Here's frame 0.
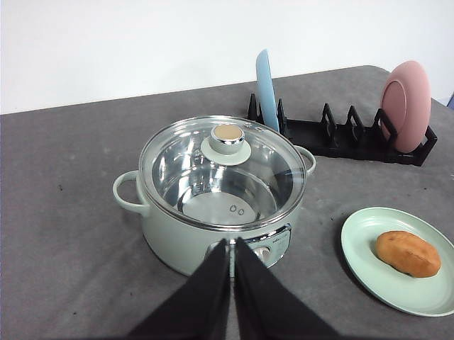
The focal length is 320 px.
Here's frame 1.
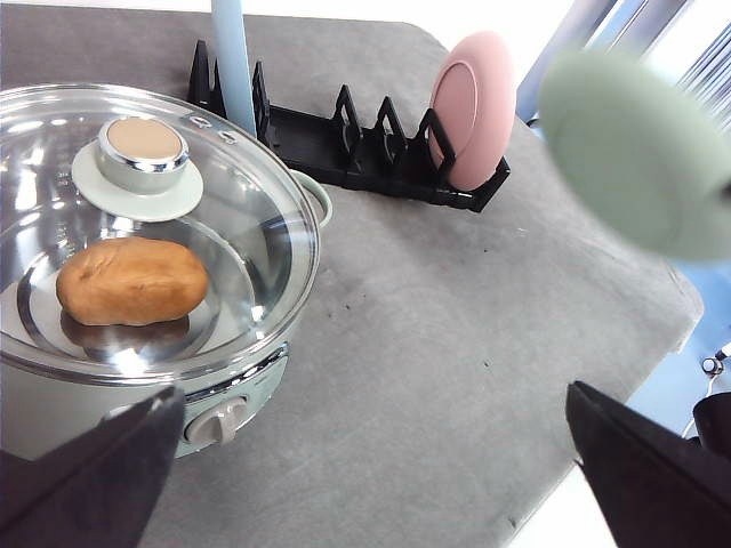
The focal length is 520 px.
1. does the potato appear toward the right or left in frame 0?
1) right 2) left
1) right
